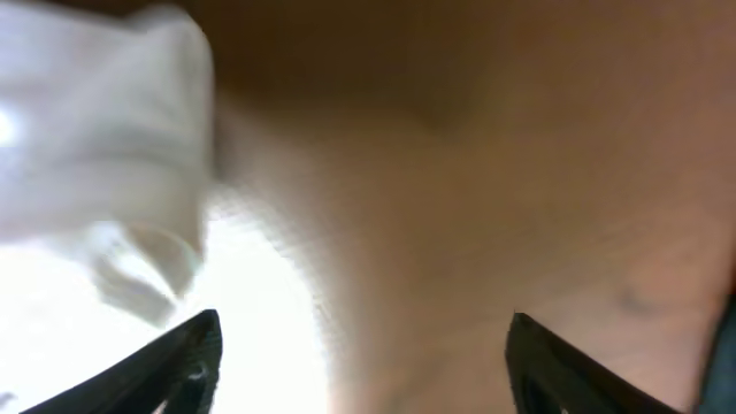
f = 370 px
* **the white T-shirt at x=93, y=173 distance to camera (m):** 0.119
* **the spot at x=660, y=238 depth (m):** 0.222
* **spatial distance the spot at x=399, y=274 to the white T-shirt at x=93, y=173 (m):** 0.123
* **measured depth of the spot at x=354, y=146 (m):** 0.144
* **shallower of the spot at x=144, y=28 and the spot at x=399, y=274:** spot at x=144, y=28
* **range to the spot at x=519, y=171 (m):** 0.173
